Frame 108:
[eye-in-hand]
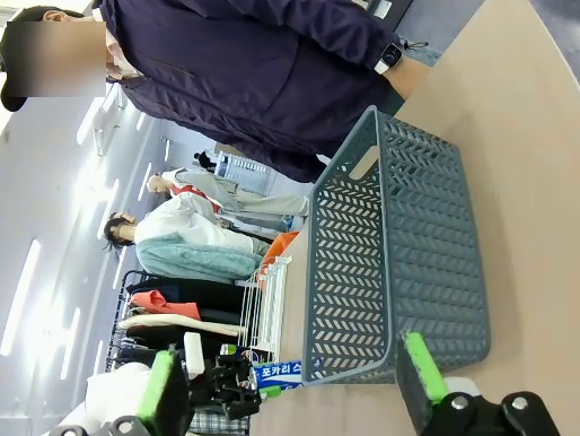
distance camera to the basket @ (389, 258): 37.4 cm
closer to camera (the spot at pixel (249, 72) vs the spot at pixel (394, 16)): the spot at pixel (249, 72)
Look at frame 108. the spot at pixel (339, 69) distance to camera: 71.0 cm
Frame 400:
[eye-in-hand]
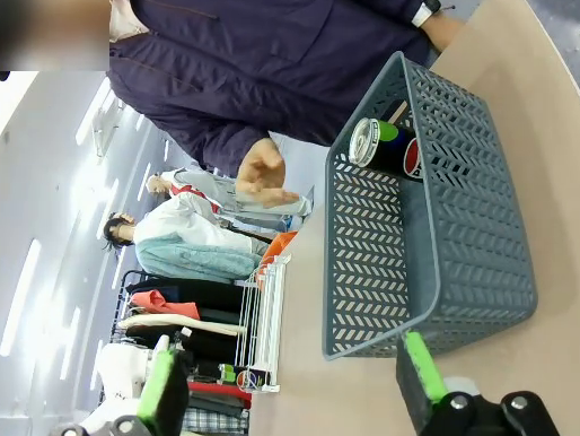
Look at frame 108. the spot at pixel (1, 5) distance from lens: 246.4 cm
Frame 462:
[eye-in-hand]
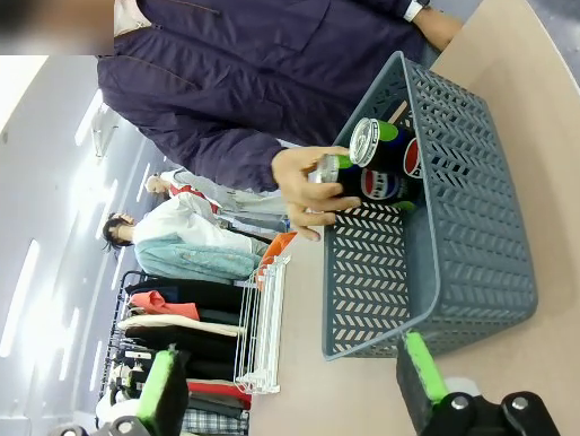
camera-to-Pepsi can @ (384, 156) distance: 51.6 cm
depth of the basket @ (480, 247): 32.0 cm
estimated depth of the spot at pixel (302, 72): 65.1 cm
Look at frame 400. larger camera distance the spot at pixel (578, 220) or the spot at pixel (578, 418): the spot at pixel (578, 220)
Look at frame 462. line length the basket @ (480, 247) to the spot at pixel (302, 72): 44.8 cm
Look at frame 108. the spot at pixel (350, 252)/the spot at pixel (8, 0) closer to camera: the spot at pixel (350, 252)
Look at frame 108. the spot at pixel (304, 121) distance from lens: 74.5 cm
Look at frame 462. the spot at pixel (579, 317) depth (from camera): 26.6 cm
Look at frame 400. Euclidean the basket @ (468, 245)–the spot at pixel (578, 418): 17.7 cm
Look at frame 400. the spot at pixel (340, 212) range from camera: 55.2 cm
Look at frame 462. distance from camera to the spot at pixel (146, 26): 61.3 cm
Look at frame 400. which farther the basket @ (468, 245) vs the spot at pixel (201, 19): the spot at pixel (201, 19)
